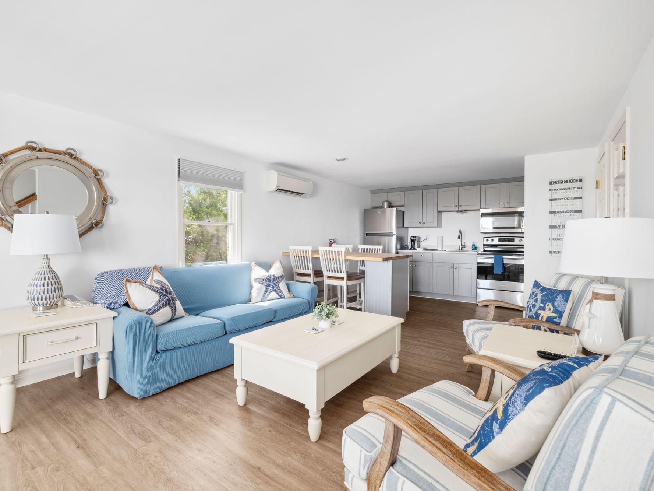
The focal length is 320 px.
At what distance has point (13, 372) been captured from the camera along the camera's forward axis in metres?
1.98

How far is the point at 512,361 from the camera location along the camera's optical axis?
5.34 feet

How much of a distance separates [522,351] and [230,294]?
9.67ft

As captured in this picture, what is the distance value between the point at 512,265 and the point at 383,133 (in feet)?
12.1

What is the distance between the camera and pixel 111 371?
2617mm

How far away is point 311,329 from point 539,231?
3524mm

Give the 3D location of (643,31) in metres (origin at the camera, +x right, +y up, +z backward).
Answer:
(1.70, 1.15, -1.74)

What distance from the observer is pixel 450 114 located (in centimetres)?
291

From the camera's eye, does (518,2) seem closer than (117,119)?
Yes

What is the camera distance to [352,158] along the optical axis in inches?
179

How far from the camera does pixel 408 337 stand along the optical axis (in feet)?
12.8

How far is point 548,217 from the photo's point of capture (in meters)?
4.25

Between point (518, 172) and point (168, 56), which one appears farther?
point (518, 172)

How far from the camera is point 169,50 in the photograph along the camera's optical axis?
1.92 meters

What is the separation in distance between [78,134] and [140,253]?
120 centimetres

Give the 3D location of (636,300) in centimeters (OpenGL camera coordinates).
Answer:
(190, -34, -199)

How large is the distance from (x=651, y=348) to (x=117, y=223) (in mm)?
3736

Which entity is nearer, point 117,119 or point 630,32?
point 630,32

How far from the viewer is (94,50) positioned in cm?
193

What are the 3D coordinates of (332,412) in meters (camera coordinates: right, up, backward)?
(0.04, -1.15, -2.23)

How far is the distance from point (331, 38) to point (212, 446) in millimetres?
2405

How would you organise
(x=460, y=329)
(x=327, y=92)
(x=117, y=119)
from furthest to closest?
(x=460, y=329)
(x=117, y=119)
(x=327, y=92)

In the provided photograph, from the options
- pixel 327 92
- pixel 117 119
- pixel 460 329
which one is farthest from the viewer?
pixel 460 329
